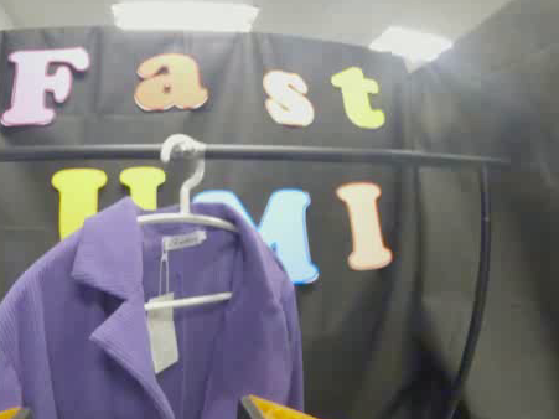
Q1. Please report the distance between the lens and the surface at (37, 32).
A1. ~1.21 metres.

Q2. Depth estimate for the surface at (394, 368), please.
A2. ~1.32 metres.

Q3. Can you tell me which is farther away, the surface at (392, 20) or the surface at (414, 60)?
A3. The surface at (392, 20).

